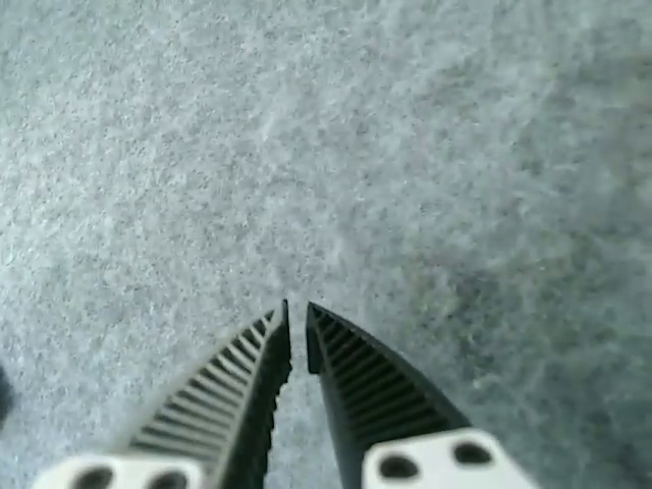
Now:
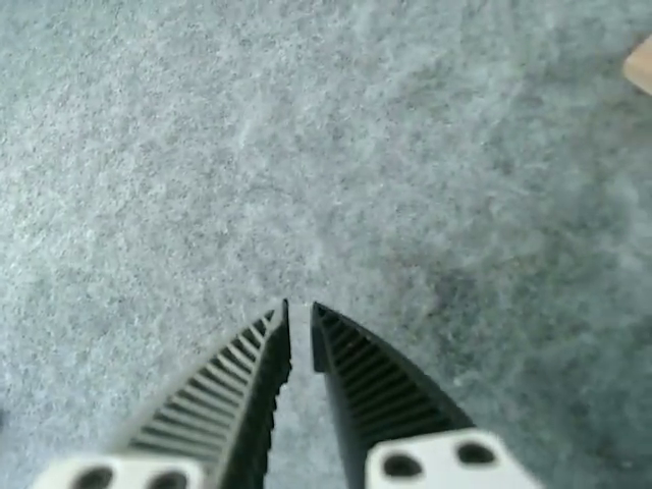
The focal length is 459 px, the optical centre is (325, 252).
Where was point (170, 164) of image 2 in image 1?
[192, 155]
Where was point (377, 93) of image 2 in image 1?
[404, 89]
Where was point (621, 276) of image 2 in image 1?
[649, 284]
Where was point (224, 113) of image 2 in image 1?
[247, 106]
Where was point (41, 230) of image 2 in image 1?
[59, 216]
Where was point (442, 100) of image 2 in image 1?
[471, 98]
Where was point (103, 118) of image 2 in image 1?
[125, 107]
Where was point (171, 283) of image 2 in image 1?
[189, 273]
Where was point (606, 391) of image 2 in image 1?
[630, 400]
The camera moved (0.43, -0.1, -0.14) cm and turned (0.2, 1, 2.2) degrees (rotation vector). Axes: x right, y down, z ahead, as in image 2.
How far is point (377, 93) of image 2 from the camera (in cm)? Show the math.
Match in image 1: (404, 89)
Lens distortion: small
Without the rotation = (404, 89) rotated by (-0.2, -1, -2.2) degrees = (389, 88)
Disparity in x = 389 - 377 = 12 px
Pixels from centre = 389 - 325 = 64 px
Depth = (focal length * move right - pixels from centre * move ahead) / disparity = (459 * 0.43 - 64 * (-0.14)) / 12 = (197.37 - (-8.96)) / 12 = 206.33 / 12 = 17.2 cm
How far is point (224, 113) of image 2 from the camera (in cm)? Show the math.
Match in image 1: (247, 106)
Lens distortion: small
Without the rotation = (247, 106) rotated by (-0.2, -1, -2.2) degrees = (233, 111)
Disparity in x = 233 - 224 = 9 px, too small to triangulate
Depth by eye: about 20.1 cm
